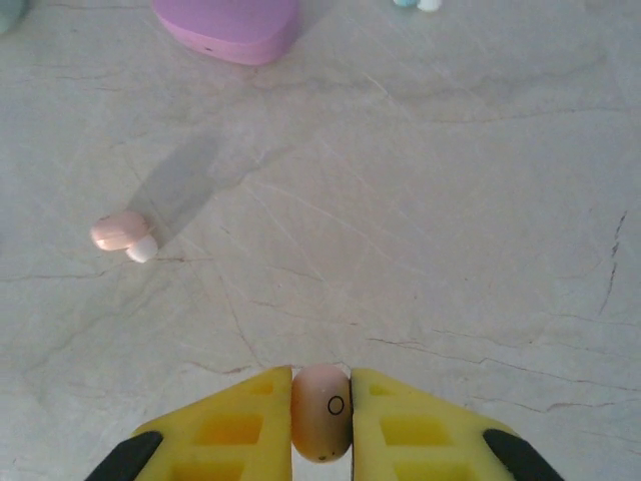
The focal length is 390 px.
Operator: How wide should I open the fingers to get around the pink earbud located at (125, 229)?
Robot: Around 1.6 cm, I'd say.
